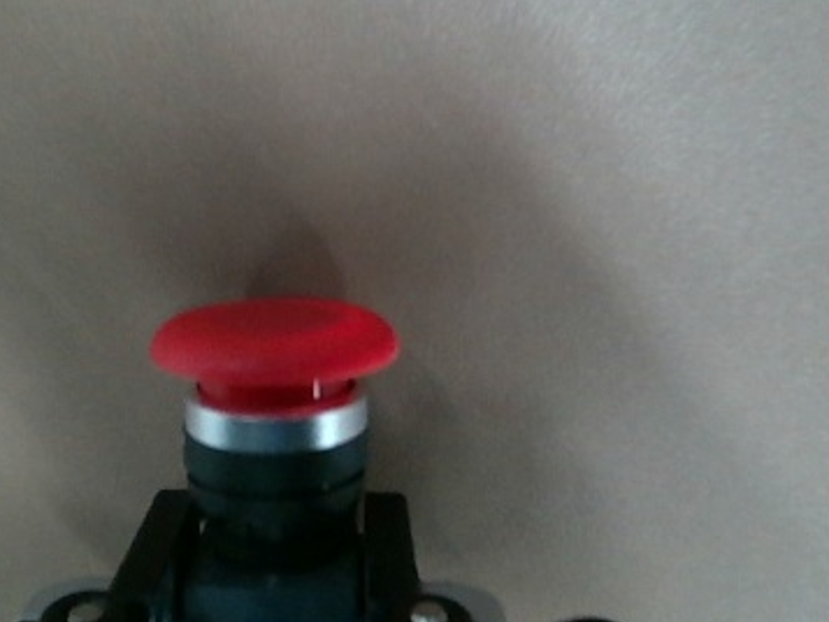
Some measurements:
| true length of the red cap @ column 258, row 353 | 1.5 in. |
